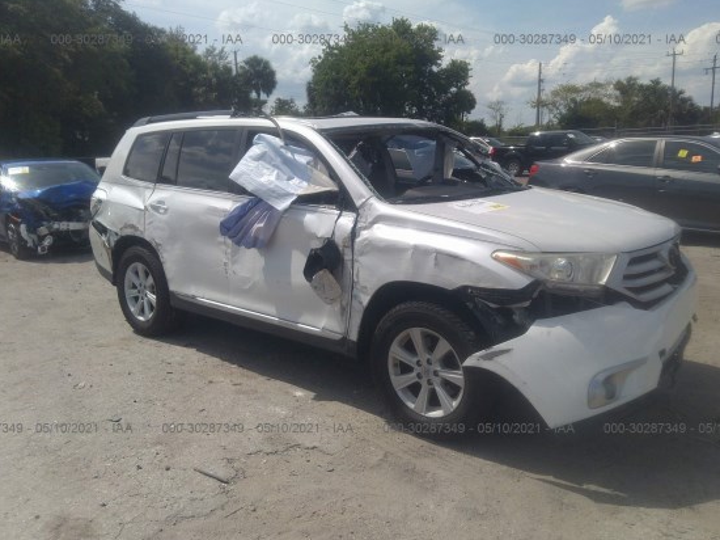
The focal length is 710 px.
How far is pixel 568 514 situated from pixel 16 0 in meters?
26.1

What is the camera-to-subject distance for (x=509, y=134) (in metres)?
54.5

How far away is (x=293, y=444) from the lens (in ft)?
14.1

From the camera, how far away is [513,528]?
3.35 meters

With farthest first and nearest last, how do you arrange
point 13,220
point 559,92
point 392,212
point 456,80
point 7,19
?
point 559,92 > point 456,80 > point 7,19 > point 13,220 > point 392,212

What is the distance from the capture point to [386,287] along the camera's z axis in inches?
167

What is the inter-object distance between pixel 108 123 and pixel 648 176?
117 feet

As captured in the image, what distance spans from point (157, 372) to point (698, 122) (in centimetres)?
5648

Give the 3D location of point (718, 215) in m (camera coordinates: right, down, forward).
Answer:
(4.89, -0.74, 9.62)

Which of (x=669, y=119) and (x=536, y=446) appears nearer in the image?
(x=536, y=446)

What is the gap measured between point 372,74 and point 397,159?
35732 millimetres

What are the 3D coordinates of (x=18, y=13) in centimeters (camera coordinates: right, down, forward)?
(-1135, -853, 2391)

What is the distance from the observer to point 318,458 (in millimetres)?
4129

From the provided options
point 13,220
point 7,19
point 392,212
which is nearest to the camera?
point 392,212

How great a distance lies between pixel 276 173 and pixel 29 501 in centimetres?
250

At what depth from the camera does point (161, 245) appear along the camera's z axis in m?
5.89

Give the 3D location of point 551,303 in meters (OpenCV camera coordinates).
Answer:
(0.99, 0.17, 3.66)

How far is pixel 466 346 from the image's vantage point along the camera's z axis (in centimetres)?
385

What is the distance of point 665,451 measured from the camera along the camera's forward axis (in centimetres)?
403

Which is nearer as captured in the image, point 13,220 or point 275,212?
point 275,212

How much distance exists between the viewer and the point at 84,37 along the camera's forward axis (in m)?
27.7

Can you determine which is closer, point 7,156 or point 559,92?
point 7,156

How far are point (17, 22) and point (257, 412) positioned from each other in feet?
78.6
